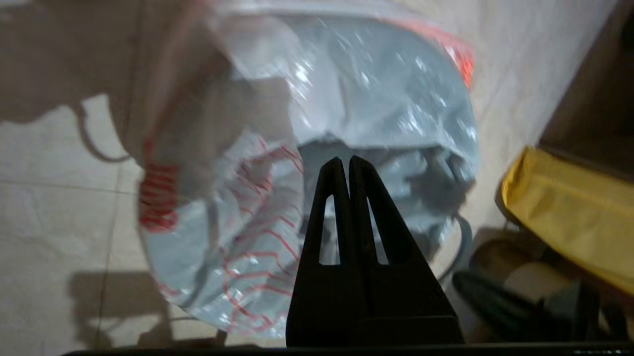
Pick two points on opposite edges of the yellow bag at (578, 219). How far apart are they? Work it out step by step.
Real size ≈ 17.3 cm
Edge pixels: (559, 253), (603, 175)
Size in the image = sqrt((603 - 559)^2 + (253 - 175)^2) = 90 px
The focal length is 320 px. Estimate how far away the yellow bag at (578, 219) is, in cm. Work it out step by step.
Distance from the camera = focal length * real size / size in the image = 320 * 17.3 / 90 = 61.5 cm
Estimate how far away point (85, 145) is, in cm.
39.6
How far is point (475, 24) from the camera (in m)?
0.53
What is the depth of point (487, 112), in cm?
63.0
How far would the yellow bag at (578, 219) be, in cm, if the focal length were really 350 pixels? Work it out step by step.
Distance from the camera = focal length * real size / size in the image = 350 * 17.3 / 90 = 67.3 cm
